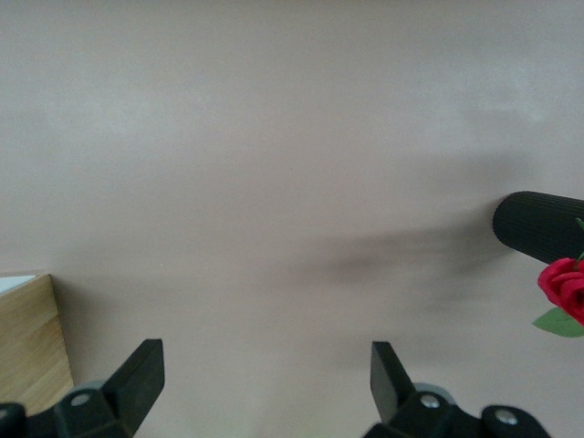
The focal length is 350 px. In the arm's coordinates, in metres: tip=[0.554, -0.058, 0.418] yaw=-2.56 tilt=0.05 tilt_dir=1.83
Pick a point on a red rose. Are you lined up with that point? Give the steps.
Red rose: at (566, 284)
Spot straight below the gripper: (288, 216)
Error right in the picture ≈ 0.186 m
Error up in the picture ≈ 0.007 m, ignoring height (the point only appears below the landing spot because of the viewpoint)
Picture right, in the arm's axes = (cos(yaw), sin(yaw)) = (cos(-2.56), sin(-2.56)) = (-0.836, -0.549)
Picture up, in the arm's axes = (-sin(yaw), cos(yaw)) = (0.549, -0.836)
Move = error right × picture right + error up × picture up = 0.186 × (-0.836, -0.549) + 0.007 × (0.549, -0.836) = (-0.152, -0.108) m
Goal = tip + move = (0.554, -0.058) + (-0.152, -0.108) = (0.402, -0.166) m
Distance to move = √((-0.152)² + (-0.108)²) = 0.186 m
Lined up (within 0.02 m)? 0.186 ≥ 0.02, so no
